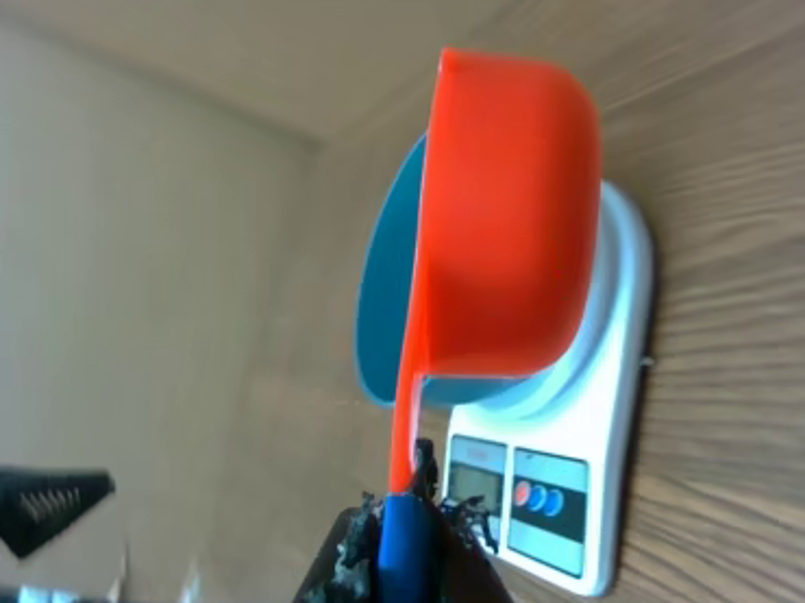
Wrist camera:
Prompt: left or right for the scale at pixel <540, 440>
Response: right

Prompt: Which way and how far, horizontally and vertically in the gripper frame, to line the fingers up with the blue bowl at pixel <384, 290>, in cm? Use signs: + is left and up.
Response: (+2.9, -12.1)

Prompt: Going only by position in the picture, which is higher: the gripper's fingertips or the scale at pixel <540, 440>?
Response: The scale at pixel <540, 440>.

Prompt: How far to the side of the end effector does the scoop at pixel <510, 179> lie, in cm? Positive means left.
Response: -1.3

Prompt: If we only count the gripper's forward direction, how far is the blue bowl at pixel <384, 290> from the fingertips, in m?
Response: 0.346

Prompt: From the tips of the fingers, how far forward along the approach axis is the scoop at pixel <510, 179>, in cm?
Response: 3.2

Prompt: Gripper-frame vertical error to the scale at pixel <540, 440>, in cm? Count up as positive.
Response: -16.0

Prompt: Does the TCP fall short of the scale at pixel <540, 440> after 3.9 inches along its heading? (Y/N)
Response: Y.

